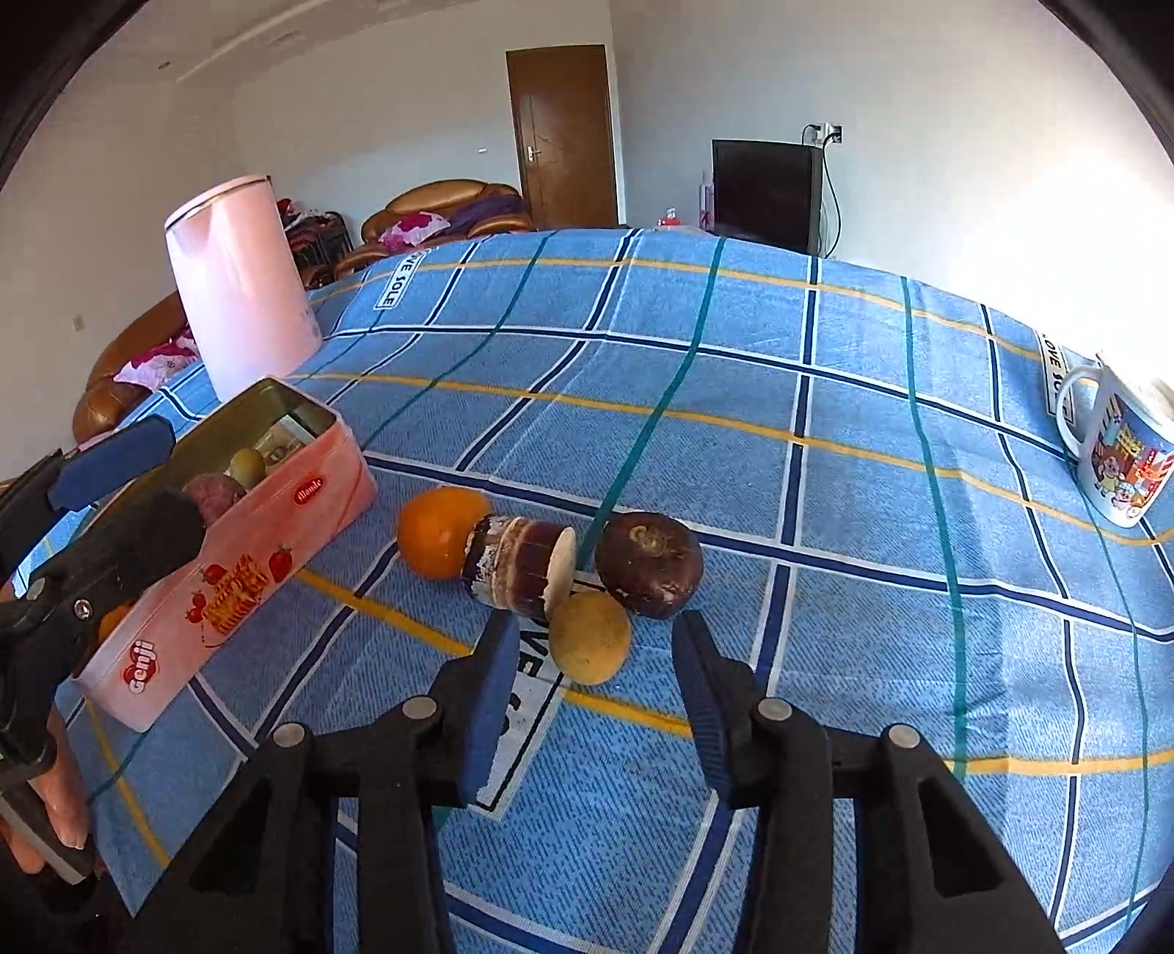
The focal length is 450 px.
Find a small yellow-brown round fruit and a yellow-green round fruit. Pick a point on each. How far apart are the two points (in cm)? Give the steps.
Small yellow-brown round fruit: at (588, 624), depth ≈ 13.0 cm
Yellow-green round fruit: at (246, 468), depth ≈ 21.4 cm
Gap across the image ≈ 21.6 cm
Depth gap = 21.4 - 13.0 = 8.4 cm
Total distance = sqrt(gap across the image^2 + depth gap^2) = sqrt(21.6^2 + 8.4^2) = 23.2 cm
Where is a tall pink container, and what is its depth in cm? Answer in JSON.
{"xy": [238, 282], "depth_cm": 27.7}
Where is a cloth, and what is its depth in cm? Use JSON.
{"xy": [882, 594], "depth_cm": 14.5}
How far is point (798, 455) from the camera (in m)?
0.208
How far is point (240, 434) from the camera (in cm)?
24.6
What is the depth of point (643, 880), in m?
0.091
